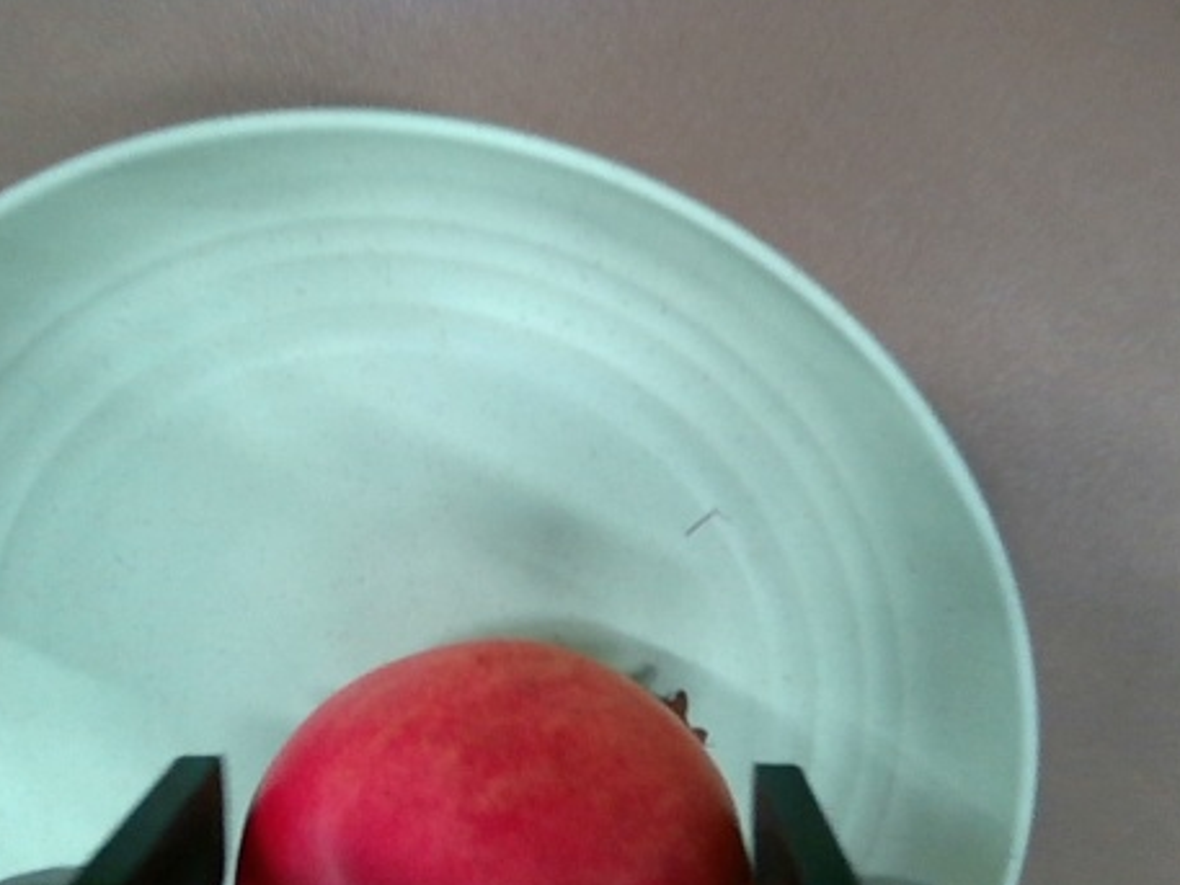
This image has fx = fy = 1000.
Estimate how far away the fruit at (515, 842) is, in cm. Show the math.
Actual size ≈ 7.0 cm
Edge pixels: (244, 842), (742, 842)
Apparent size = 742 - 244 = 498 px
Distance = focal length * actual size / apparent size = 1000 * 7.0 / 498 = 14.1 cm
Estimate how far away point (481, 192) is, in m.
0.159
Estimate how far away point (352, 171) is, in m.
0.158
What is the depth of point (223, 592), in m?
0.182
